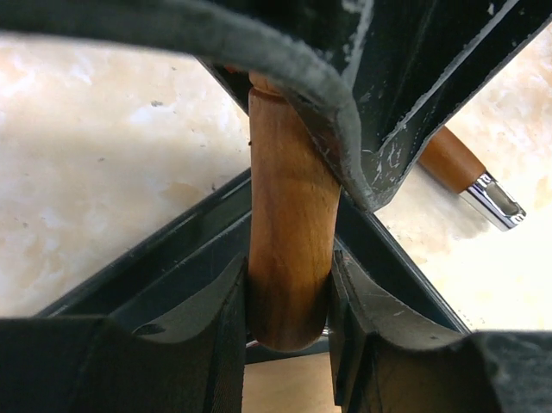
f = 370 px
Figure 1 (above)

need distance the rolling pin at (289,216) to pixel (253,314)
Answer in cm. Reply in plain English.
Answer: The segment joining the rolling pin at (289,216) and pixel (253,314) has a length of 4 centimetres.
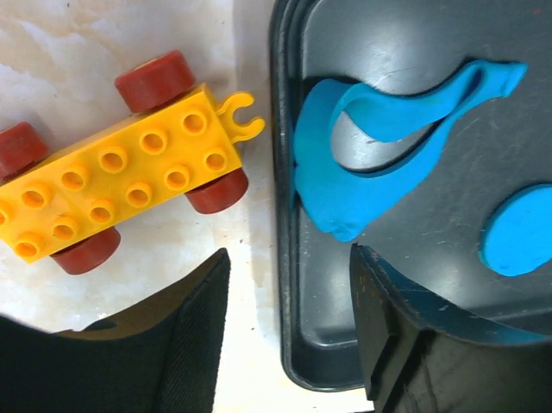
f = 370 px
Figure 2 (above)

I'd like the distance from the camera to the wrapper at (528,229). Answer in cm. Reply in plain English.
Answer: From the look of it, the wrapper at (528,229) is 22 centimetres from the camera.
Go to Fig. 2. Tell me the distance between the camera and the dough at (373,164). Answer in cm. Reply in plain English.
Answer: In camera coordinates, the dough at (373,164) has a depth of 18 centimetres.
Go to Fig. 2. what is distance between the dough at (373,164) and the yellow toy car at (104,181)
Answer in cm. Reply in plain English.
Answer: distance from the dough at (373,164) to the yellow toy car at (104,181) is roughly 12 centimetres
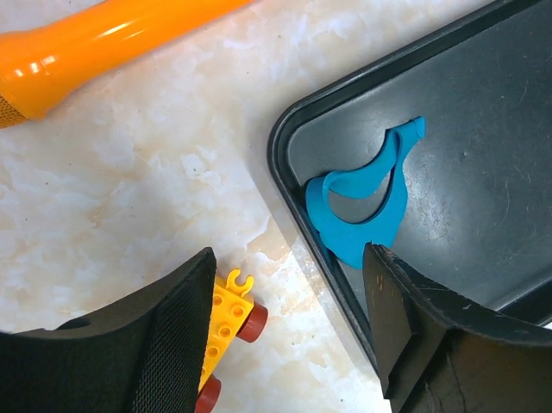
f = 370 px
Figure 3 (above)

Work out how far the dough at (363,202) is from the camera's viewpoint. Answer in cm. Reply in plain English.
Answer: Relative to the camera, the dough at (363,202) sits at a depth of 28 centimetres.
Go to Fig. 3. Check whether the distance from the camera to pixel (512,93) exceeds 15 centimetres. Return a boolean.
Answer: true
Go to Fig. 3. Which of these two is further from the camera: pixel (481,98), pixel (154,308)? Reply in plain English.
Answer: For pixel (481,98) versus pixel (154,308), the deeper object is pixel (481,98).
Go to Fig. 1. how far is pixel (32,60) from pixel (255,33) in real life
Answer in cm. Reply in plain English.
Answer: distance from pixel (255,33) to pixel (32,60) is roughly 23 centimetres
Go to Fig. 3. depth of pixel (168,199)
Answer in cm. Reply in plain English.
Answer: The camera sees pixel (168,199) at a depth of 26 centimetres.
